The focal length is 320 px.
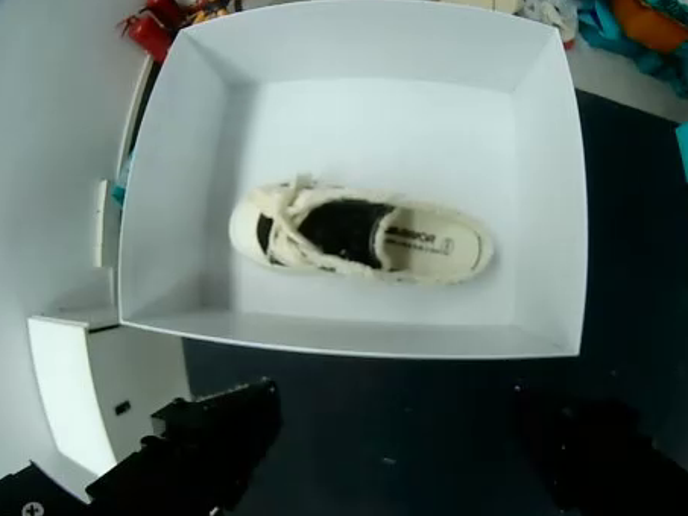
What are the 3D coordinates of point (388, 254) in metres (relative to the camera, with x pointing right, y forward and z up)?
(0.044, 0.317, 0.004)

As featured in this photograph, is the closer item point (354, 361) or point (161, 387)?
point (354, 361)

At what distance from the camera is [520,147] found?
31.4cm

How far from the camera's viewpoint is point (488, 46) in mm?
250

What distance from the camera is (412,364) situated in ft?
1.088

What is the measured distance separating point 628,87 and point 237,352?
1.947m

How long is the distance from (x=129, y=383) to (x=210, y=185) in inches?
26.37

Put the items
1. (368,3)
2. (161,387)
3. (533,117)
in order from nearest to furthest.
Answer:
(368,3) < (533,117) < (161,387)

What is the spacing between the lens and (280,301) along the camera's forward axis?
0.355 metres

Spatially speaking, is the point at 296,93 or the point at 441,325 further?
the point at 296,93

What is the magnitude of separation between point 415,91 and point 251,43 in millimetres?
202

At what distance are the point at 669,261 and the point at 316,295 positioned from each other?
499 millimetres

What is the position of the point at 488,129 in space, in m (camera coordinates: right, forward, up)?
(0.165, 0.331, 0.155)

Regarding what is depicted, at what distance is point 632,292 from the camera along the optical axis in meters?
0.294

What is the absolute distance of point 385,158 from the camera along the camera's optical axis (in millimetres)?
346

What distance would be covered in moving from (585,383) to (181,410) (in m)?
0.430

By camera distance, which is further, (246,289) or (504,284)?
(246,289)

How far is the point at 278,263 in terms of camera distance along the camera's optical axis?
0.305m

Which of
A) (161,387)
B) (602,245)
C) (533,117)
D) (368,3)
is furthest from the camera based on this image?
(161,387)

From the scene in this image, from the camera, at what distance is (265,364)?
13.95 inches

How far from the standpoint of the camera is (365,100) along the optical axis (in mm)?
353

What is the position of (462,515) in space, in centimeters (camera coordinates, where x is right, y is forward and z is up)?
(14.6, 31.0, -35.1)

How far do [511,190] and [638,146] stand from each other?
0.251 m
